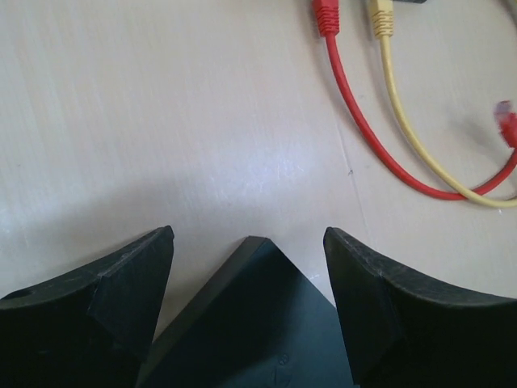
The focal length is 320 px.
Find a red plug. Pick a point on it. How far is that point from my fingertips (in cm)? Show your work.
Where the fingertips would meet: pixel (248, 233), depth ~ 14.9 cm
Red plug: pixel (327, 23), depth ~ 18.0 cm
Ahead = object depth - fingertip depth = 18.0 - 14.9 = 3.1 cm
Right of the fingertips ~ 4.4 cm
Down from the fingertips ~ -11.7 cm
Straight-line distance = sqrt(ahead**2 + right**2 + down**2) = sqrt(3.1**2 + 4.4**2 + (-11.7)**2) = 12.9 cm
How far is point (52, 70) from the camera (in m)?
0.137
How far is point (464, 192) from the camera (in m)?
0.222
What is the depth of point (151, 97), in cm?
15.2
